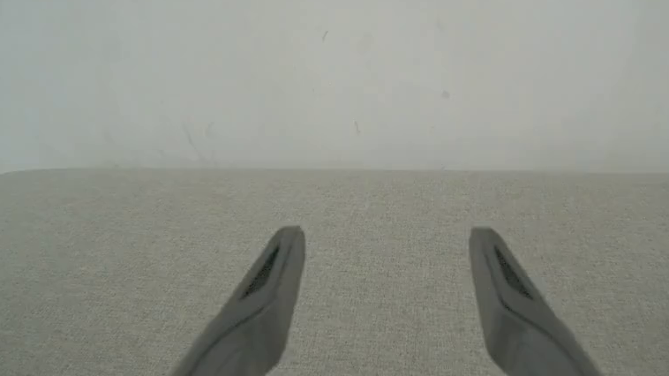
<question>Which one's nearer, the spot at 599,71 or the spot at 329,359?</question>
<answer>spot at 329,359</answer>
<question>Is it the spot at 229,191 or the spot at 147,57 that's farther from the camera?</question>
<answer>spot at 147,57</answer>
<question>Could you check which is nearer to the camera, the spot at 616,209 or the spot at 125,207?</question>
<answer>spot at 616,209</answer>
<question>What depth does the camera see the spot at 86,61 at in centimetres? Digits only.</question>
<answer>67.5</answer>
<question>How far is it from the spot at 86,61 over to the spot at 616,209 in centimetres? Digits only.</question>
<answer>71.8</answer>
<question>Give an estimate of the distance between the spot at 147,57 and the spot at 229,191. Report lengths in centimetres. Digits only.</question>
<answer>31.1</answer>
